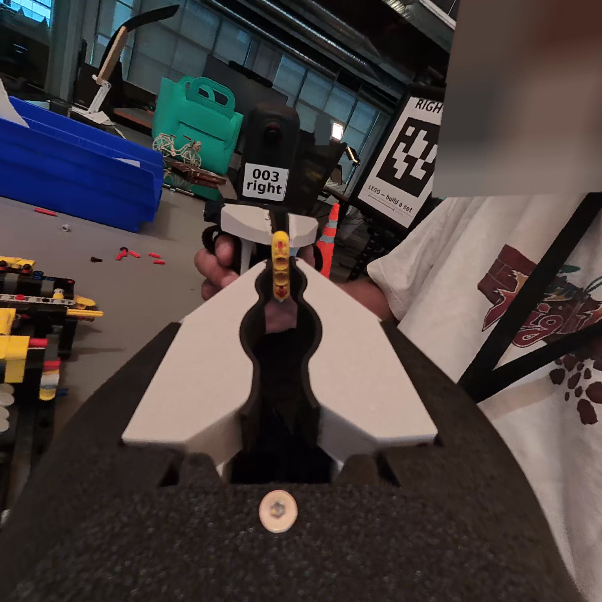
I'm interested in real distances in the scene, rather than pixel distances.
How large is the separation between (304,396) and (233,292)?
47 mm

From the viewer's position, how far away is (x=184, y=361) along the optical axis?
0.265 ft

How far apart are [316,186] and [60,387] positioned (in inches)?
46.97

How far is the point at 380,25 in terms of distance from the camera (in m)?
4.44

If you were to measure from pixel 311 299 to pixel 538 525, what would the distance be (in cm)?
7.3

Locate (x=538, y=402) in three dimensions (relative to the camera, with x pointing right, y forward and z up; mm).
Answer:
(184, 260, -78)

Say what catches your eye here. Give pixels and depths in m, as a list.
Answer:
- white shirt [560, 404]: 0.247 m
- red pin [282, 290]: 0.138 m
- small yellow beam [281, 260]: 0.134 m
- blue bin [30, 159]: 0.387 m

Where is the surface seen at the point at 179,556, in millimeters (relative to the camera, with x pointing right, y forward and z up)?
(-17, 45, -36)

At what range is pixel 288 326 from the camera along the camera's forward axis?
1.042ft

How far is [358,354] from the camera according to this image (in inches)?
3.36

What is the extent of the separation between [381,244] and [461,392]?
792mm

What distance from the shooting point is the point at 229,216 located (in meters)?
0.18

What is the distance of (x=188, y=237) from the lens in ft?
1.86

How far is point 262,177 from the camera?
28.1cm

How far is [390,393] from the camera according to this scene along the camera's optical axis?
7.6cm
